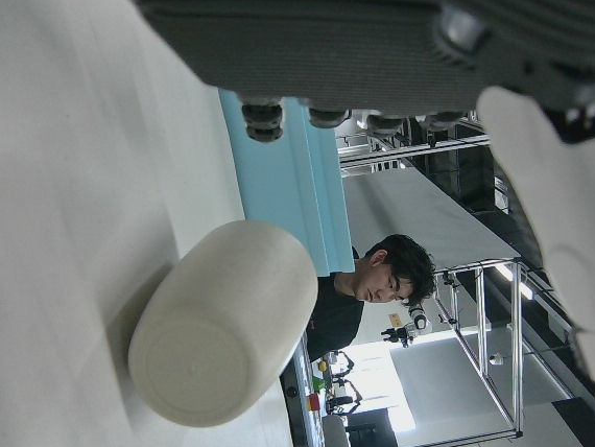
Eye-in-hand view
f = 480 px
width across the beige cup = 6.7 centimeters.
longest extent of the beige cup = 10.8 centimeters.
